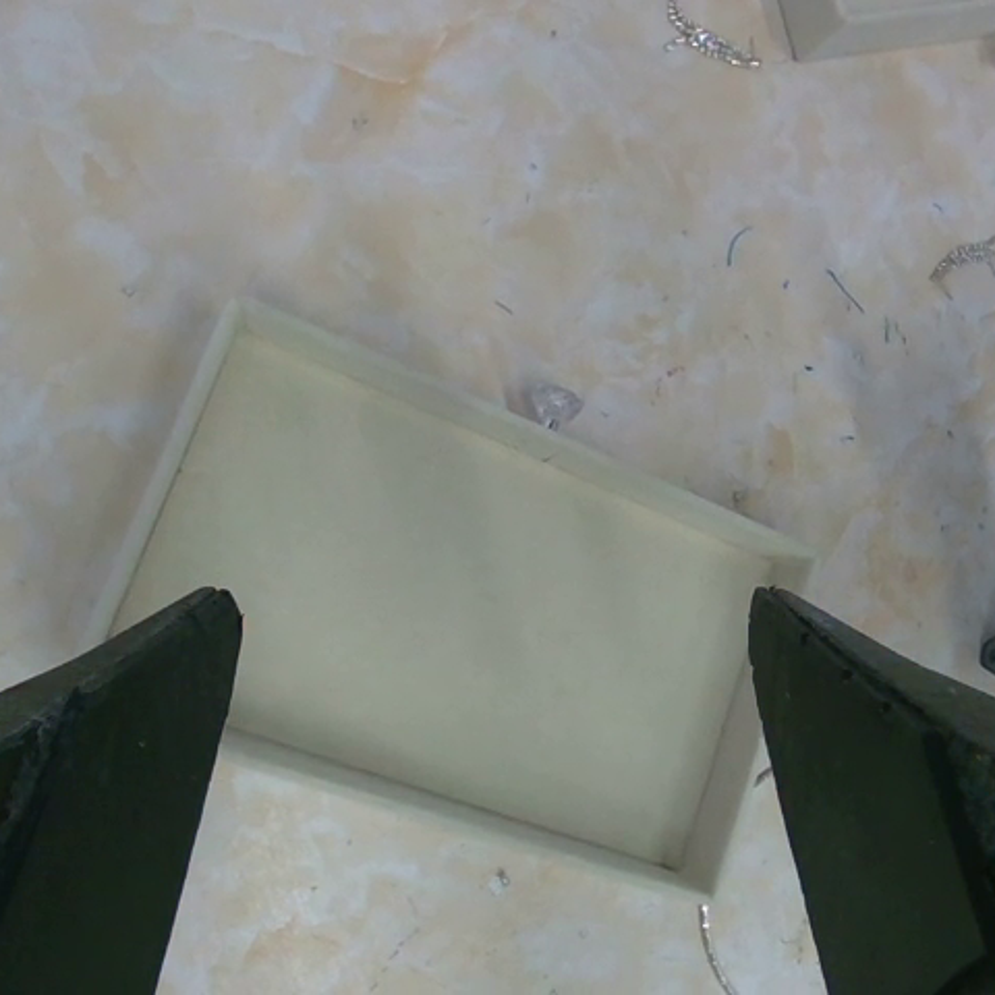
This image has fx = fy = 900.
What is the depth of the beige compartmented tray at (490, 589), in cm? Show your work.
Actual size ≈ 13.8 cm
Opposite edges: (383, 800), (541, 428)
Size in pixels = √((541 - 383)² + (800 - 428)²) = 404 px
Depth = focal length × actual size / size in pixels = 900 × 13.8 / 404 = 30.7 cm
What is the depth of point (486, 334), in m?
0.327
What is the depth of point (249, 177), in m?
0.305
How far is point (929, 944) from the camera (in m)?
0.088
